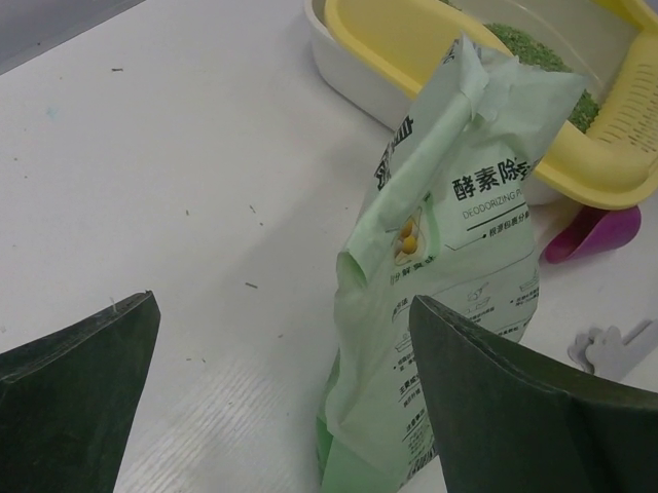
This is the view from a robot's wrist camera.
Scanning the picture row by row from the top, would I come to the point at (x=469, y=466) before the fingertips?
No.
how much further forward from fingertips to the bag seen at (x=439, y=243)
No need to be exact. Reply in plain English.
To be level with the bag seen at (x=439, y=243), the gripper must still advance 63 mm.
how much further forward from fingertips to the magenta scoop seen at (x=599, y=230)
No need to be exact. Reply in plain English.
To be level with the magenta scoop seen at (x=599, y=230), the gripper must still advance 181 mm.
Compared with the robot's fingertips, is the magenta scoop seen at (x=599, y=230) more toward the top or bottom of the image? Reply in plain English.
The magenta scoop seen at (x=599, y=230) is closer to the top edge than the robot's fingertips.
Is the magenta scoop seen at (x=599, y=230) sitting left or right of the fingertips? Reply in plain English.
In the photo, the magenta scoop seen at (x=599, y=230) is found to the right of the gripper.
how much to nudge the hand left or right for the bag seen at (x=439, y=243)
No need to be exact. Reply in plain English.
In the left-right direction, the bag seen at (x=439, y=243) is displaced from the claw by 74 mm right.
